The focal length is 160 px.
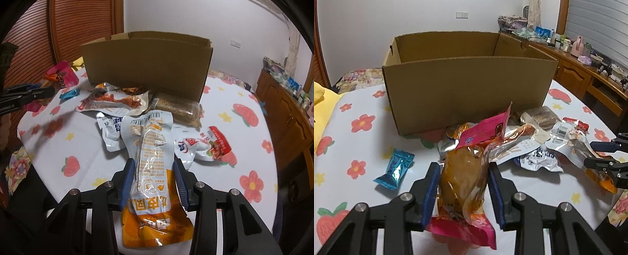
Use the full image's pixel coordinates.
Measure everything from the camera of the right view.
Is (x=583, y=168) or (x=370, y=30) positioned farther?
(x=370, y=30)

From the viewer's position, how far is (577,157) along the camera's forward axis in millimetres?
209

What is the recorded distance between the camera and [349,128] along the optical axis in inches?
9.54

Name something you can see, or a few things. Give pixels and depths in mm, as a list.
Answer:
- cluttered wooden dresser (578, 69): 1094 mm
- flower-print sheet (363, 99): 318 mm

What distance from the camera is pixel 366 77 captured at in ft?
3.250

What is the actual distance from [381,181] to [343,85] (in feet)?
3.816

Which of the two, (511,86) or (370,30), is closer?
(511,86)

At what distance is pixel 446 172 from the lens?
0.103 meters

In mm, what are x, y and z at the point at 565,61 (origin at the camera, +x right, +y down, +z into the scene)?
(908, -622, 1206)

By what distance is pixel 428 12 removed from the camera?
1.537 meters

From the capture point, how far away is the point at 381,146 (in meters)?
0.225

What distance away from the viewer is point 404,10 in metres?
1.395

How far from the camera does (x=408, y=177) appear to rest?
0.194m

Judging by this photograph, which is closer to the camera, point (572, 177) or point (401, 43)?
point (572, 177)

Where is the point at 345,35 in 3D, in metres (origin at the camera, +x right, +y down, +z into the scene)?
(-1.550, -1.151, 1.223)

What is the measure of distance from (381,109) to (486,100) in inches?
8.62

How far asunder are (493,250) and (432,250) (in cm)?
6.7

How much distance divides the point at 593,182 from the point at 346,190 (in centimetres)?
39.7
